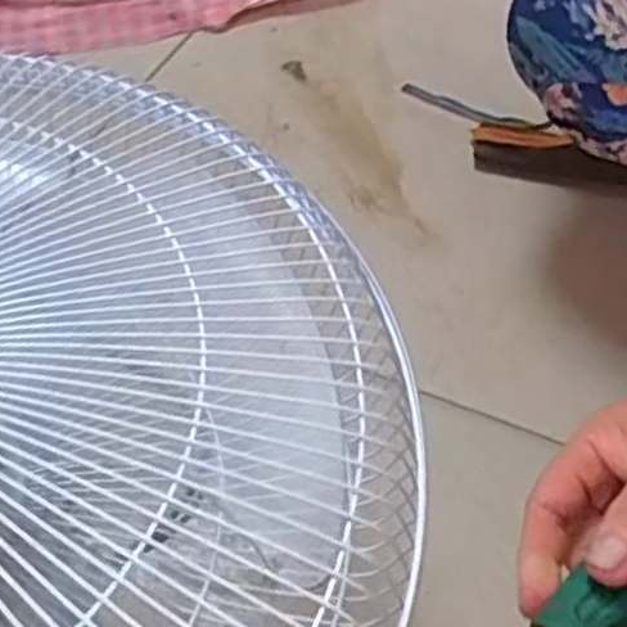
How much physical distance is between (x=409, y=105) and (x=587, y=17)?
296 mm

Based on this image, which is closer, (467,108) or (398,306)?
(398,306)

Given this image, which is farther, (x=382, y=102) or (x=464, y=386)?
(x=382, y=102)

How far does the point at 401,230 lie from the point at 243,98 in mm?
198

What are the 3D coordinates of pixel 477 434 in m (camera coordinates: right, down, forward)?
(0.104, 0.076, 0.582)

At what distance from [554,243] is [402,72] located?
0.235 metres

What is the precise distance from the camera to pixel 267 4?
88.0cm

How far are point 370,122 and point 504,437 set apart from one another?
319 mm

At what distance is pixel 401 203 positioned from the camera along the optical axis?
0.713 meters

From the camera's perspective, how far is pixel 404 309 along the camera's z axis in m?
0.647

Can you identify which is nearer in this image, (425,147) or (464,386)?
(464,386)

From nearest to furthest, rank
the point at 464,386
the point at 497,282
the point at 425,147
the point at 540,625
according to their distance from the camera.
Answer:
the point at 540,625
the point at 464,386
the point at 497,282
the point at 425,147

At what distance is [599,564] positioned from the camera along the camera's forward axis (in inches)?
12.52

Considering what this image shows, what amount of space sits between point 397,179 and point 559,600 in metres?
0.450

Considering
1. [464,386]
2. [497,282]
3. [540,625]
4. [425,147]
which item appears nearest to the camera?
[540,625]

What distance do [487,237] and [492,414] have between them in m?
0.159

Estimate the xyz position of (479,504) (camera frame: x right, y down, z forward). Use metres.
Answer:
(0.100, 0.114, 0.554)

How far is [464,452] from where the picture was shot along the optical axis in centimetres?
57.3

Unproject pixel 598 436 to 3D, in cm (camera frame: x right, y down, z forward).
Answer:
(11.1, 4.8, 35.9)

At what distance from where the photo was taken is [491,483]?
562 millimetres

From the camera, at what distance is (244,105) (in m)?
0.780

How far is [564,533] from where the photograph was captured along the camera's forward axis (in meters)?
0.358

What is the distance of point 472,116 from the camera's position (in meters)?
0.777
